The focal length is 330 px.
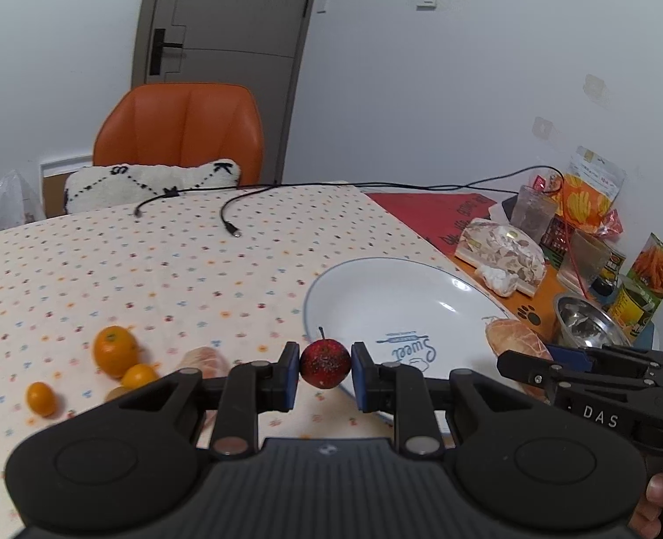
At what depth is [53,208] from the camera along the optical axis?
44.09 inches

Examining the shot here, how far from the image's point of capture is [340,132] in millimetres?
1386

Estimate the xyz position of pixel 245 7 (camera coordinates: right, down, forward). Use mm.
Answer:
(-424, -1310, 1200)

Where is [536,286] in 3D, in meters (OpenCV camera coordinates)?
(0.294, 0.024, 0.403)

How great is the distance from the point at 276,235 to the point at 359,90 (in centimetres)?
109.4

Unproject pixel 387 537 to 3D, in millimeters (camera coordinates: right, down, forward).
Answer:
(9, 40, 37)

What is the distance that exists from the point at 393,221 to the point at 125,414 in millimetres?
504

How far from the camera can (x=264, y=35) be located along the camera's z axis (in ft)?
4.43

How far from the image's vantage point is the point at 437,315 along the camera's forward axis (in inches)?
12.78

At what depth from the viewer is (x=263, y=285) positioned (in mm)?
329

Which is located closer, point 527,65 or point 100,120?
point 527,65

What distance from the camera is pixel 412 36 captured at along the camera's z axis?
3.081 feet

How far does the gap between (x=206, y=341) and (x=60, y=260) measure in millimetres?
229

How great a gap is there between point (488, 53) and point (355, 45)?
666mm

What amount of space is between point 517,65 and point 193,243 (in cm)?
93.2

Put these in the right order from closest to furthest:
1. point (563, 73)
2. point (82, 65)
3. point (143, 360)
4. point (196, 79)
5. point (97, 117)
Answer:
point (143, 360) → point (563, 73) → point (82, 65) → point (97, 117) → point (196, 79)

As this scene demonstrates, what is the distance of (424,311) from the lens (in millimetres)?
327

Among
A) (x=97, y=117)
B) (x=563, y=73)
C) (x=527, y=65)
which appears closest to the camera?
(x=563, y=73)

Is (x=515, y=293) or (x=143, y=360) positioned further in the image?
(x=515, y=293)

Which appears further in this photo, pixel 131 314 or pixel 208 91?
pixel 208 91

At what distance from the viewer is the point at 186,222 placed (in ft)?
1.34

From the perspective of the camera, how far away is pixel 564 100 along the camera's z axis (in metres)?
0.60

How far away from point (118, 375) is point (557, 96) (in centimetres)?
100.8
